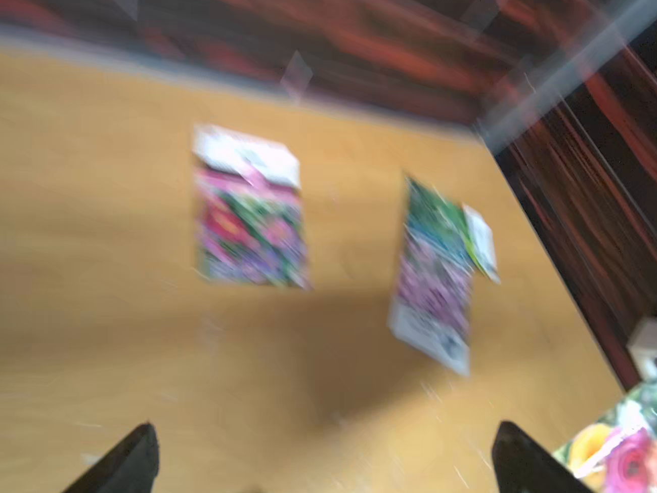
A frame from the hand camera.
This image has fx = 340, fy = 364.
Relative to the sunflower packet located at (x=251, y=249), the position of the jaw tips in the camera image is lower.
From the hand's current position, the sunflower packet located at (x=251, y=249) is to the left.
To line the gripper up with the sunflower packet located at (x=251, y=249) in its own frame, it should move 0.069 meters to the left and 0.074 meters down.
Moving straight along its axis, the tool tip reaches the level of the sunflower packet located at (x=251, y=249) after 0.252 meters.
